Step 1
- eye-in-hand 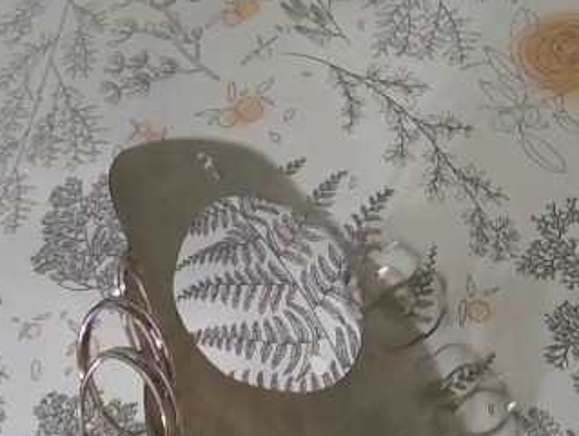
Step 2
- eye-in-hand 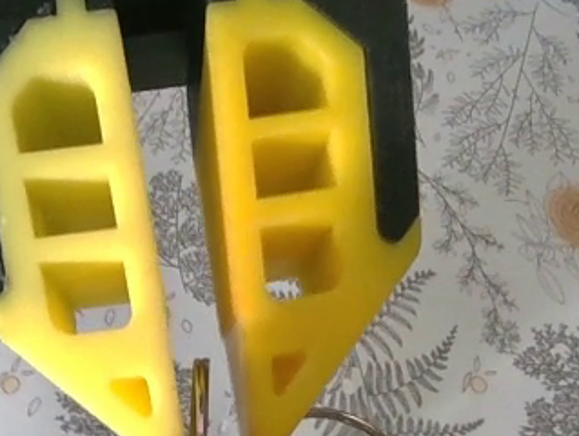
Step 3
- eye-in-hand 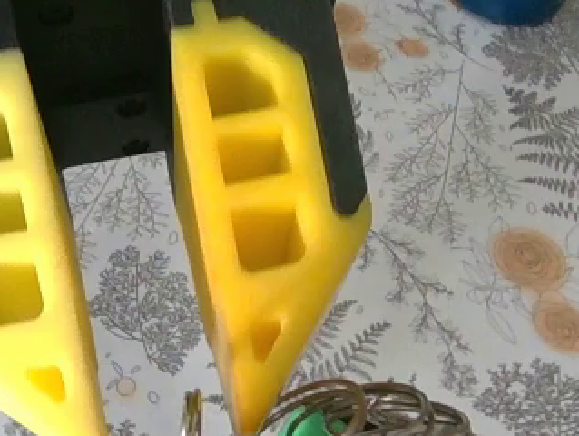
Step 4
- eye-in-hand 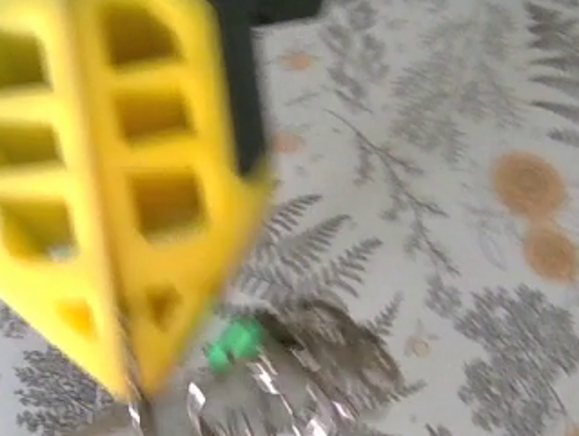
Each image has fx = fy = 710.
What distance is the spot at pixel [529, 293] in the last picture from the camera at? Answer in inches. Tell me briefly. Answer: Its depth is about 14.3in.
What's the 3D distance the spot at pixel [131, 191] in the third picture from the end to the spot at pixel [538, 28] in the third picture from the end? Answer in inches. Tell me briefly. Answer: ~16.7in
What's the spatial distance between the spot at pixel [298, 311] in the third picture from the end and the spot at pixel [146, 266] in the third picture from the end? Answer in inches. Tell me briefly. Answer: ~0.8in
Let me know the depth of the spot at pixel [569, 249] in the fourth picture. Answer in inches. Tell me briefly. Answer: That's 15.0in.
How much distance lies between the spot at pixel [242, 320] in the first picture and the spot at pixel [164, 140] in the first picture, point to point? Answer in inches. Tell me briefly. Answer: About 3.6in apart.
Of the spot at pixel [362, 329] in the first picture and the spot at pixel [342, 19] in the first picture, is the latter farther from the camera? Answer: yes
